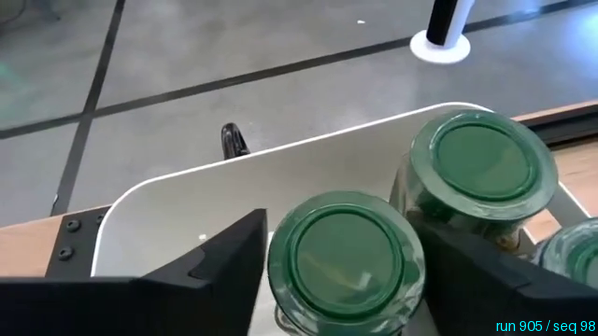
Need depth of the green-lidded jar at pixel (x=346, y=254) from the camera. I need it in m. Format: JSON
{"result_m": 0.08}

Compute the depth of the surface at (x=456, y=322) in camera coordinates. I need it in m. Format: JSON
{"result_m": 0.07}

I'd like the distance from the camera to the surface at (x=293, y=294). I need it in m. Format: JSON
{"result_m": 0.08}

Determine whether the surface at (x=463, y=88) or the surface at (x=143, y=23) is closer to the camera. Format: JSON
{"result": "surface at (x=463, y=88)"}

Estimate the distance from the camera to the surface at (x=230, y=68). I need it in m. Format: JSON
{"result_m": 1.67}

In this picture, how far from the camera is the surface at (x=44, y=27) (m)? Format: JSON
{"result_m": 2.18}

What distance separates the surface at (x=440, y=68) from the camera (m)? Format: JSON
{"result_m": 1.50}

